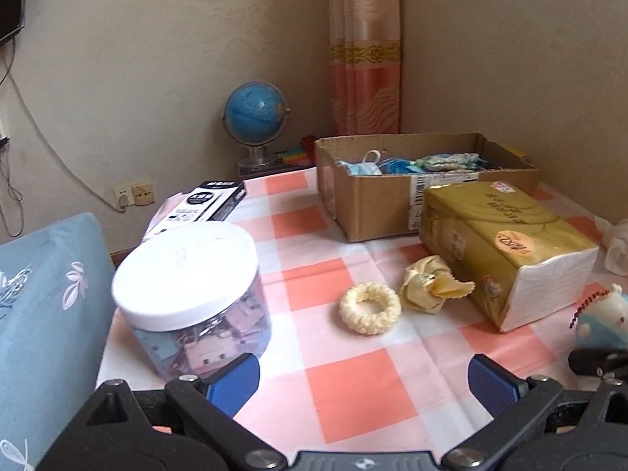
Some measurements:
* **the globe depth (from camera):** 36.6 inches
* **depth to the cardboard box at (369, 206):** 12.0 inches
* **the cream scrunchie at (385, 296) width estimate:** 1.7 inches
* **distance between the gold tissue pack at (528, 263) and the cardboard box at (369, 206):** 6.0 inches
